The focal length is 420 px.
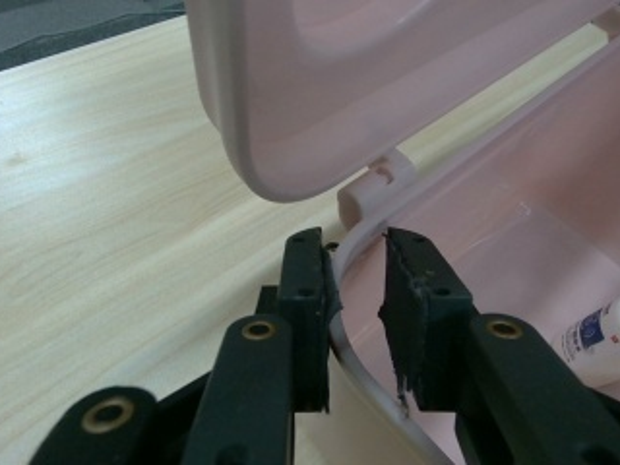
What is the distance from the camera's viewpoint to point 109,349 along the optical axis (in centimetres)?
19.8

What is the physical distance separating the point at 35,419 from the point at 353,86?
0.624 feet

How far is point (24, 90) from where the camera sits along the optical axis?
0.282 meters

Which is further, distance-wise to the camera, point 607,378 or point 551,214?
point 551,214

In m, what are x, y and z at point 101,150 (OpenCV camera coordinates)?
(-0.128, -0.051, 0.261)

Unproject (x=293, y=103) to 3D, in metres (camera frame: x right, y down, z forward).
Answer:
(-0.003, -0.024, 0.079)

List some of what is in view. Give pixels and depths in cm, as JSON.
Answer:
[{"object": "wall", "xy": [589, 175], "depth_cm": 23.8}, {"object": "hinge", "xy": [365, 196], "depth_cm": 11.2}]

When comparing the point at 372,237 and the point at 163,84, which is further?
the point at 163,84

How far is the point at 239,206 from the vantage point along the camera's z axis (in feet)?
0.812

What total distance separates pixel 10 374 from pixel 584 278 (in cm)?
30.0

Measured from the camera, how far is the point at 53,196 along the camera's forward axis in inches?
9.44

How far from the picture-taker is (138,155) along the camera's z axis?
26.1cm

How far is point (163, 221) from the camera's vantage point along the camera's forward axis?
237 millimetres

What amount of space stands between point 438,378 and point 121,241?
197mm

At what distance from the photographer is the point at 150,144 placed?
0.876 ft

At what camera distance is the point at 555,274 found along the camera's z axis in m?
0.239

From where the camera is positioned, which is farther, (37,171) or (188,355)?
(37,171)

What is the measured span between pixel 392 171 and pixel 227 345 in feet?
0.228
